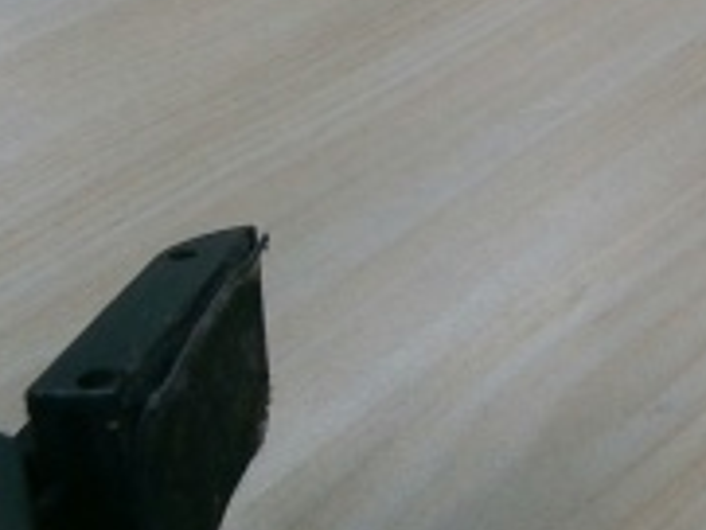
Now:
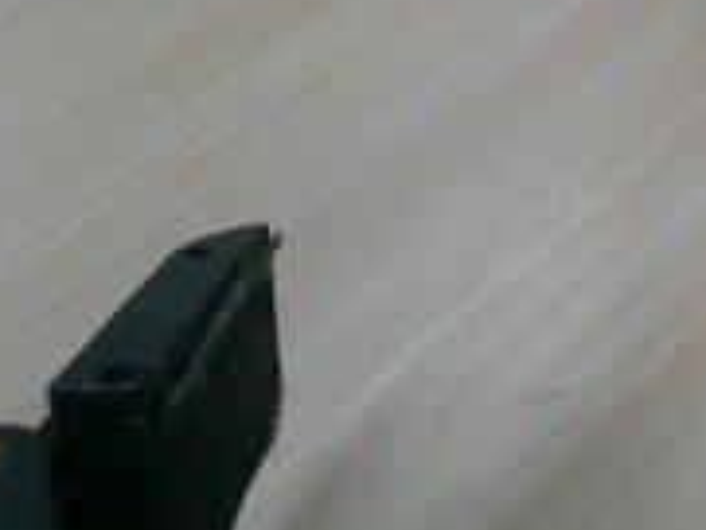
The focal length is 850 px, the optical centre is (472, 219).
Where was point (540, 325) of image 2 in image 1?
[646, 341]
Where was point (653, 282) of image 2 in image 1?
out of view
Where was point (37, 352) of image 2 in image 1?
hidden
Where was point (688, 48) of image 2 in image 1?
out of view
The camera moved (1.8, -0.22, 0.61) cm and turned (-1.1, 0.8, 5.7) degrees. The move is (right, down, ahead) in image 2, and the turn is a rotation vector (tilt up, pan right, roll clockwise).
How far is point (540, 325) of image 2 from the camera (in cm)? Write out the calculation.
Same point in image 1: (646, 341)
Lens distortion: small
With the camera's turn undone = (646, 341) rotated by (1.1, -0.8, -5.7) degrees = (644, 307)
Parallax in x = 644 - 540 = 104 px
Pixels from centre = 644 - 472 = 172 px
Depth = (focal length · move right - pixels from centre · move ahead) / parallax = (850 · 1.8 - 172 · 0.61) / 104 = (1530 - 104.92) / 104 = 1425.08 / 104 = 13.7 cm
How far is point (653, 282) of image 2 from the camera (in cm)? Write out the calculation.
Same point in image 1: out of view, so can't triangulate
Depth ≈ 14.2 cm
